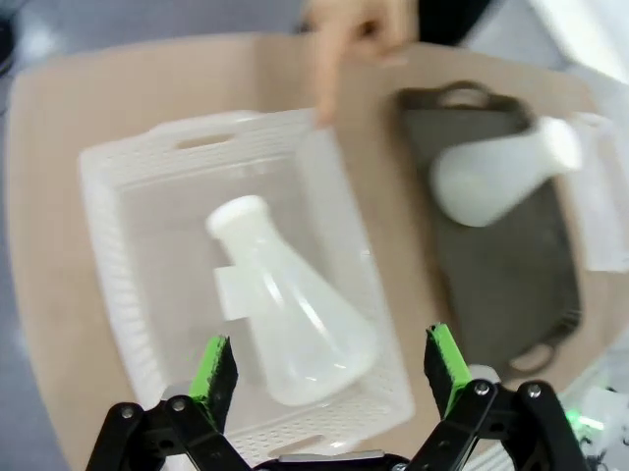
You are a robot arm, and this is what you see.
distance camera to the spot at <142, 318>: 0.292m
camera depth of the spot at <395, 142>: 0.412m
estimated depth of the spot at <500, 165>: 0.327m
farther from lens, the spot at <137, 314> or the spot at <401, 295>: the spot at <401, 295>
